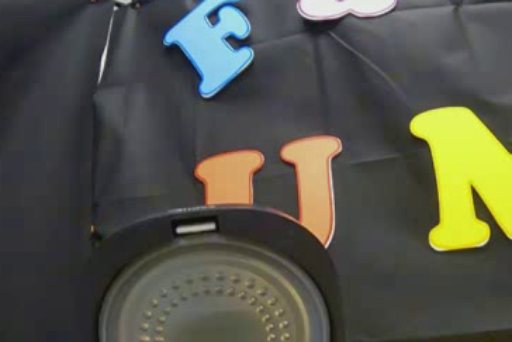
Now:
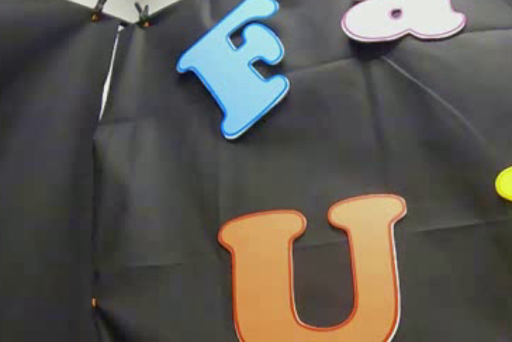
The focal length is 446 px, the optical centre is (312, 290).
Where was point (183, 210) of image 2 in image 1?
[166, 153]
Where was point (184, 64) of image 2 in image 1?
[170, 38]
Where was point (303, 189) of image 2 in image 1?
[262, 134]
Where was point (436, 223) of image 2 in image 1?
[365, 157]
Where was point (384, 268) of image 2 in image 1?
[323, 192]
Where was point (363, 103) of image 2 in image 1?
[312, 67]
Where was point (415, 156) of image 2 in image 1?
[351, 107]
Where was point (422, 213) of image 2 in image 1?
[354, 150]
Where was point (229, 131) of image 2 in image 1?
[205, 92]
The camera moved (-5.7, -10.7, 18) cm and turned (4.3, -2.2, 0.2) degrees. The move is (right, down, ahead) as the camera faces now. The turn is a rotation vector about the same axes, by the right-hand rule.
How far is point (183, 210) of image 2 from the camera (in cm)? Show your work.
Same point in image 1: (166, 153)
Lens distortion: too large to triangulate
Estimated depth ≈ 74.5 cm
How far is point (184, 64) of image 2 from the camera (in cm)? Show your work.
Same point in image 1: (170, 38)
Lens distortion: too large to triangulate
Estimated depth ≈ 77.9 cm
